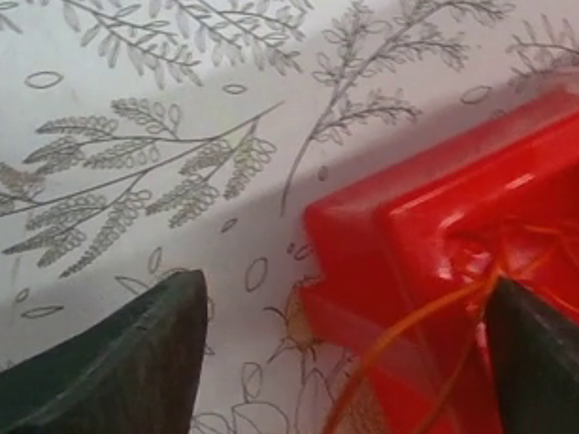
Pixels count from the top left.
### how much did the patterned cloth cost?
Can't tell the price of the cloth from a photo.

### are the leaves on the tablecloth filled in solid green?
No, they're thin dark outlines.

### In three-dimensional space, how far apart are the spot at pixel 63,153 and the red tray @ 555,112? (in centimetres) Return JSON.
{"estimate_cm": 11.6}

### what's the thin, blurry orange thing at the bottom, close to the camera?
It looks like an orange wire or cord, but it's too blurry to say for sure.

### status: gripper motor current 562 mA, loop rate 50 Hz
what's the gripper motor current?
The gripper motor current is 562 mA.

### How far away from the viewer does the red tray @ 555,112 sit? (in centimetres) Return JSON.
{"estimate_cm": 14.6}

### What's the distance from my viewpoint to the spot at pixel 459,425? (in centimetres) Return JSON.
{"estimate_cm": 13.5}

